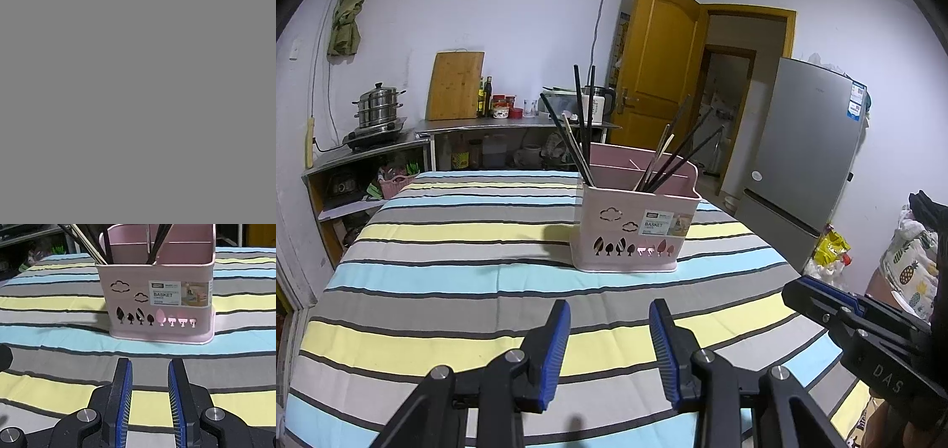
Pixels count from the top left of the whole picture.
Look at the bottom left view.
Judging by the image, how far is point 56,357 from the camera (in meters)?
0.334

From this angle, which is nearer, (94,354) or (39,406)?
(39,406)

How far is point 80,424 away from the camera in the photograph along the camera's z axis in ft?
0.257

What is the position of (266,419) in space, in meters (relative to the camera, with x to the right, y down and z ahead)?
(0.123, 0.085, 0.215)

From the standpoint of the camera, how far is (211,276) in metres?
0.270

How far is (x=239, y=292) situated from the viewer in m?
0.401

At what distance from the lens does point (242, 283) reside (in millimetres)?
423

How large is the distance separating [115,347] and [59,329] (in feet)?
0.357

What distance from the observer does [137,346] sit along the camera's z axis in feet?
1.088

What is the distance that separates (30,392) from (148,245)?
0.233 m

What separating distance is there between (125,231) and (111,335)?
15.4cm

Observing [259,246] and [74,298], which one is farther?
[259,246]

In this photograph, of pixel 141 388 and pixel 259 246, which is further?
pixel 259 246

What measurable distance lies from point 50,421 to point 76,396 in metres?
0.043

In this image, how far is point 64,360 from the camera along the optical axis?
1.073 ft

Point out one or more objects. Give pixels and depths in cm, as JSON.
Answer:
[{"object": "pink utensil basket", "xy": [160, 299], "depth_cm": 30.1}, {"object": "pale wooden chopstick", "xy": [83, 238], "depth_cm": 28.8}]

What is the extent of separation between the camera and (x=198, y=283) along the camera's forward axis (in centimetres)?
27.4

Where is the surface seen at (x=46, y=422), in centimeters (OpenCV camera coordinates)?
(-9.8, 9.6, 24.9)
